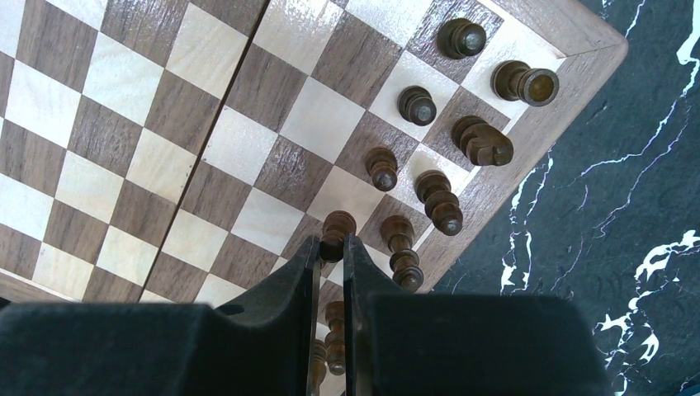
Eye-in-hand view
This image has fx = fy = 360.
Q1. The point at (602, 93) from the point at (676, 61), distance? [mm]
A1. 36 mm

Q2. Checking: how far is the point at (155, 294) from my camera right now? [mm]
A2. 208 mm

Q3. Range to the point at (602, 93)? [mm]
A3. 183 mm

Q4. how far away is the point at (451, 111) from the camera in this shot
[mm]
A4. 164 mm

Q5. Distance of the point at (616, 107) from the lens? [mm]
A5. 186 mm

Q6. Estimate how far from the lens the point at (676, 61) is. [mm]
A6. 176 mm

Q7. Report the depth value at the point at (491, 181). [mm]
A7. 177 mm

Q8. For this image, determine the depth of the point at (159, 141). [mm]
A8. 172 mm

